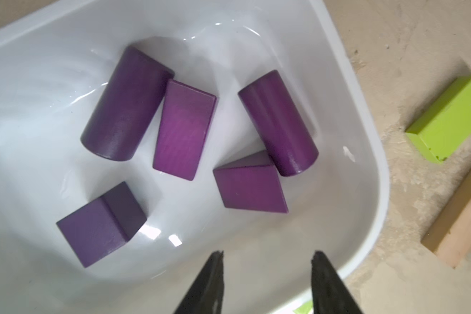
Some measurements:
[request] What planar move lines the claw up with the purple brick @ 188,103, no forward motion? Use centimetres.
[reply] 5 to the left / 3 up
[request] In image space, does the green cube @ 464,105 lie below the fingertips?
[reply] No.
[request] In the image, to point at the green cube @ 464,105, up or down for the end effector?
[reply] up
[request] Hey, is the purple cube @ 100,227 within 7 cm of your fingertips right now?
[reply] No.
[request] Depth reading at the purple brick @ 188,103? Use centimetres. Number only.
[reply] 14
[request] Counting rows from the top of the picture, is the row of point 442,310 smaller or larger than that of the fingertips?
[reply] Larger.
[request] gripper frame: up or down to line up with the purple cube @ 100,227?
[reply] down
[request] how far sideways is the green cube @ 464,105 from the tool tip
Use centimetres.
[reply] 14 to the right
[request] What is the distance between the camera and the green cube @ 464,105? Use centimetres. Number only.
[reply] 17
